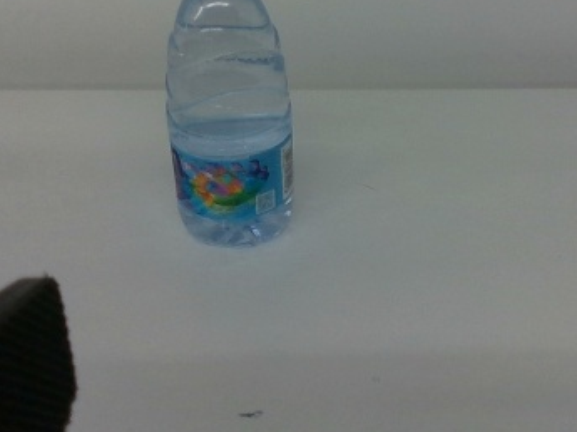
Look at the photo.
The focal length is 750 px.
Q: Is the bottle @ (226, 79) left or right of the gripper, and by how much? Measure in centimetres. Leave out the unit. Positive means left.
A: 5.8
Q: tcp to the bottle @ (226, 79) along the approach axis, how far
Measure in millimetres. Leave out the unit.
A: 248
